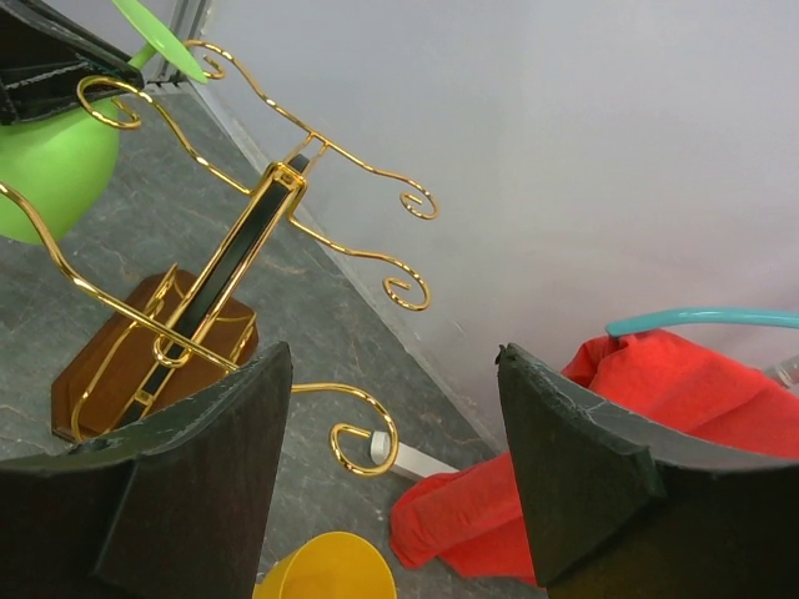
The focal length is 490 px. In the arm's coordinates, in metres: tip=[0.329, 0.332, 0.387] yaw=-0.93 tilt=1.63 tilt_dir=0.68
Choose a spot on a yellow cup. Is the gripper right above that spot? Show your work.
Yellow cup: at (337, 567)
Spot straight below the gripper: (122, 595)
Gap right in the image ≈ 0.119 m
Gap up in the image ≈ 0.010 m
Image right, in the arm's axes = (cos(yaw), sin(yaw)) = (cos(-0.93), sin(-0.93)) = (0.598, -0.802)
Image up, in the arm's axes = (-sin(yaw), cos(yaw)) = (0.802, 0.598)
Move = gap right * image right + gap up * image up = 0.119 * (0.598, -0.802) + 0.010 * (0.802, 0.598) = (0.079, -0.089) m
New position = tip + move = (0.329, 0.332) + (0.079, -0.089) = (0.408, 0.243) m
Length of the move = sqrt(0.079^2 + (-0.089)^2) = 0.119 m
Lined up (within 0.02 m)? 0.119 >= 0.02, so no
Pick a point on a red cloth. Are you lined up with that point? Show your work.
Red cloth: at (458, 518)
Spot straight below the gripper: (122, 595)
Gap right in the image ≈ 0.237 m
Gap up in the image ≈ 0.067 m
Image right, in the arm's axes = (cos(yaw), sin(yaw)) = (cos(-0.93), sin(-0.93)) = (0.598, -0.802)
Image up, in the arm's axes = (-sin(yaw), cos(yaw)) = (0.802, 0.598)
Move = gap right * image right + gap up * image up = 0.237 * (0.598, -0.802) + 0.067 * (0.802, 0.598) = (0.195, -0.150) m
New position = tip + move = (0.329, 0.332) + (0.195, -0.150) = (0.524, 0.182) m
Length of the move = sqrt(0.195^2 + (-0.150)^2) = 0.246 m
Lined up (within 0.02 m)? 0.246 >= 0.02, so no
